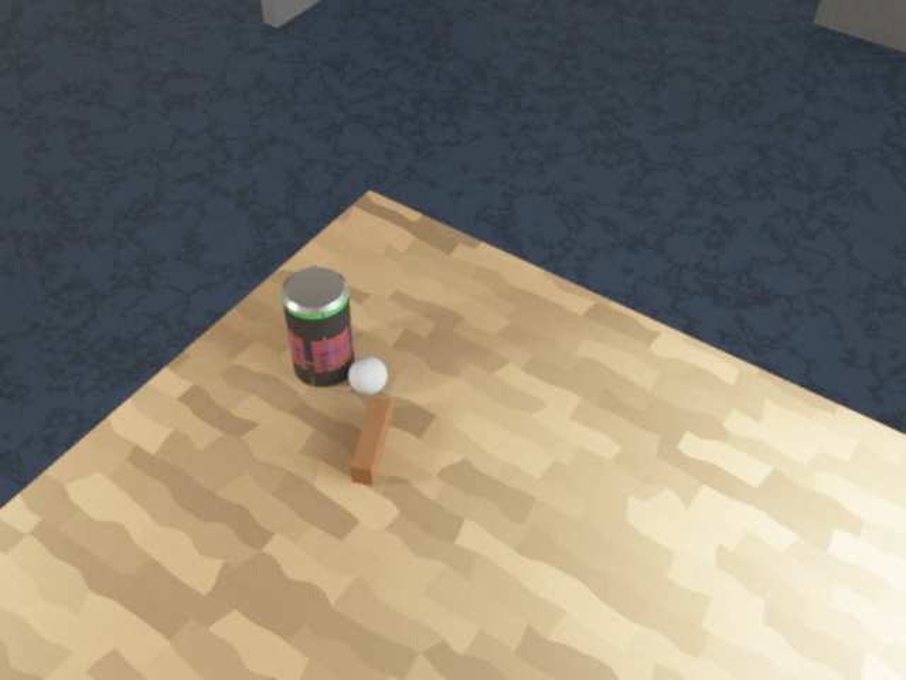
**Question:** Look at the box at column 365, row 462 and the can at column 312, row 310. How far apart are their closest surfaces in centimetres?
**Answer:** 5.0

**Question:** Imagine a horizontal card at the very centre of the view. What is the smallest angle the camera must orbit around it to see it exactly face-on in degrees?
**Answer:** 42

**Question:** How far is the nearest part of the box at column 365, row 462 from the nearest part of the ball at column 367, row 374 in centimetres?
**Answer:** 1.5

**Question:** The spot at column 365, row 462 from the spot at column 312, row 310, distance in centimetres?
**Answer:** 15.5

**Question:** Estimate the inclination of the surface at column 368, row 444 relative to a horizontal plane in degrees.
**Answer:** 1

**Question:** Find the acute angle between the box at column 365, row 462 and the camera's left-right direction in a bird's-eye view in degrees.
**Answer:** 80

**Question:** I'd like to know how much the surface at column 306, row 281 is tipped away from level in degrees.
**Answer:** 0

